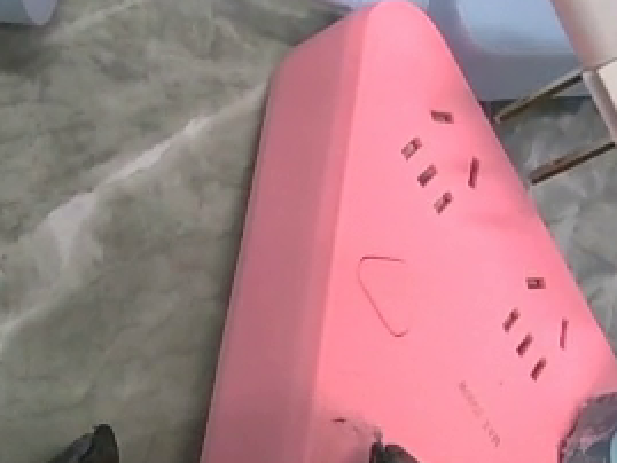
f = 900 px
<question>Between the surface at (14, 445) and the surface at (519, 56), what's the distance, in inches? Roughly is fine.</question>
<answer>5 in</answer>
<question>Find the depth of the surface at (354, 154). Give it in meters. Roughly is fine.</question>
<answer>0.17 m</answer>
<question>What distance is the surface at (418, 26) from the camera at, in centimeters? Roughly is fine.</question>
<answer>19 cm</answer>
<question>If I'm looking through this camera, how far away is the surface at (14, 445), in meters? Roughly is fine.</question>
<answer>0.16 m</answer>
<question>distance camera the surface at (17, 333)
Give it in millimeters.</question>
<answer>165 mm</answer>
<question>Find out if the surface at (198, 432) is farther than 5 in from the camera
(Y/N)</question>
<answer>Y</answer>
